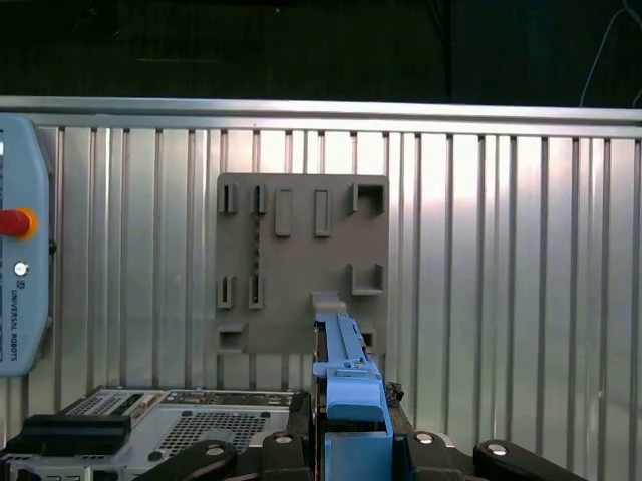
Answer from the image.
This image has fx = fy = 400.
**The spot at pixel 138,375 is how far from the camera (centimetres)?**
48.0 centimetres

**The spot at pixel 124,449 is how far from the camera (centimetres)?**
33.8 centimetres

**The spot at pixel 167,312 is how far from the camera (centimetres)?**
48.1 centimetres

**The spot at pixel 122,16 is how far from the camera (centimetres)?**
127.9 centimetres

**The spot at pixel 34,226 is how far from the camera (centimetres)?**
43.5 centimetres

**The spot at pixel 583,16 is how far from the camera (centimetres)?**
133.8 centimetres

